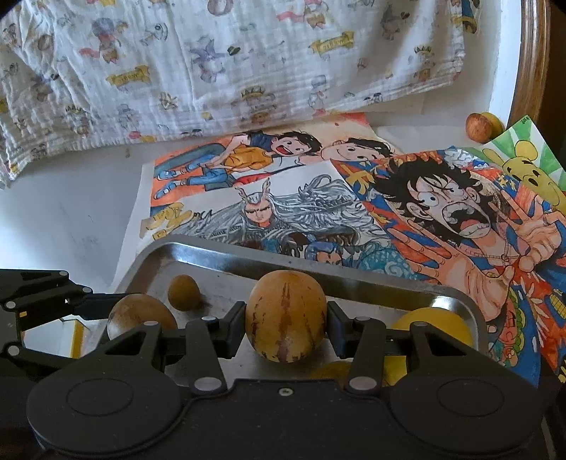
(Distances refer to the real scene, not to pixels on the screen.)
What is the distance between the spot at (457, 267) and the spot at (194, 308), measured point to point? approx. 24.1 cm
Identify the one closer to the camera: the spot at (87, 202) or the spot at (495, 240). the spot at (495, 240)
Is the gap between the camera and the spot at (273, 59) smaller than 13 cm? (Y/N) N
